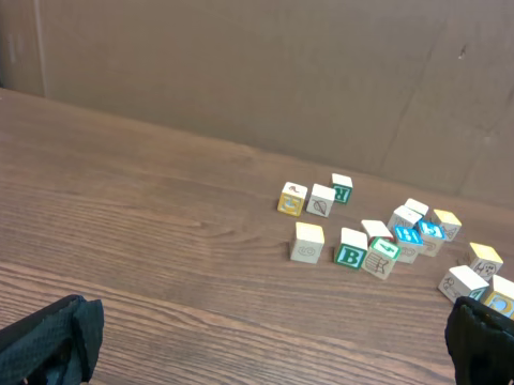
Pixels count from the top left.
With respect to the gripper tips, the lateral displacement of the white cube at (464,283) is twenty-one centimetres to the right.
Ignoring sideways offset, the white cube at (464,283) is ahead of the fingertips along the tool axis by twenty-one centimetres.
